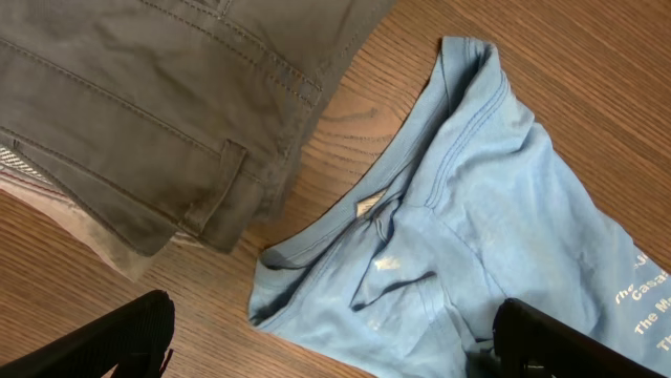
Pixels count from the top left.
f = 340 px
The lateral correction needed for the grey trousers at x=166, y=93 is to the left.
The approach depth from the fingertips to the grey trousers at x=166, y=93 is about 8.7 cm.
